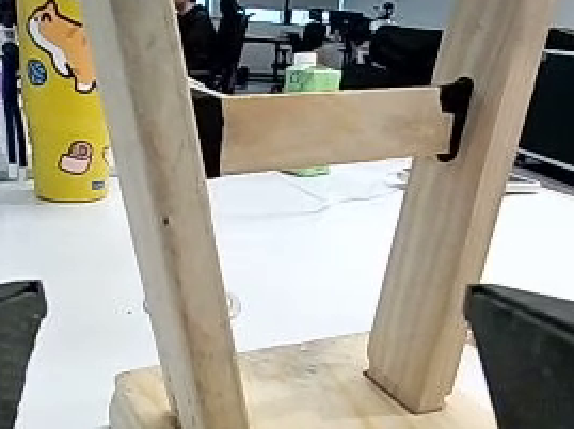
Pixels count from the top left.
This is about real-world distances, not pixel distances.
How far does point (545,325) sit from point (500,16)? Looks like 0.189 m.
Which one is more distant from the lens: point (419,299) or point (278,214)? Point (278,214) is farther.
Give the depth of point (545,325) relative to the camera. I'd say 0.077 m.
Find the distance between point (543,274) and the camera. That's 0.495 m.
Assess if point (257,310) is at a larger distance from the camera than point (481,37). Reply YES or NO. YES
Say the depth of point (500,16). Roughly 0.241 m.
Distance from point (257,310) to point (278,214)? Looks like 0.217 m.
